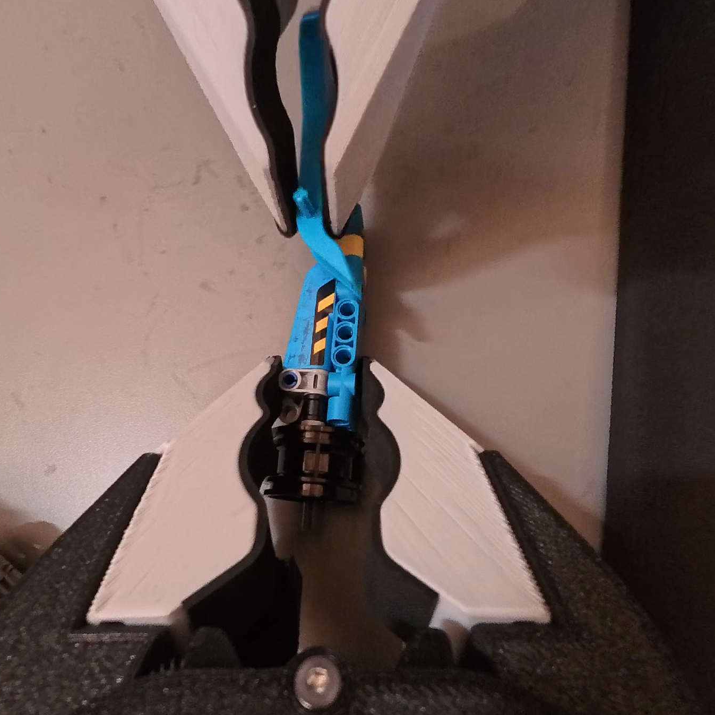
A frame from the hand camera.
Which is the more distant of point (215, 155) and point (472, 387)? Answer: point (215, 155)
Who's farther from the camera here, point (26, 140) or point (369, 399)? Answer: point (26, 140)
Which is nearer in depth, point (294, 295) or point (388, 665)? Answer: point (388, 665)
Please report the distance between the lens and point (530, 420). Answer: 15.0 centimeters
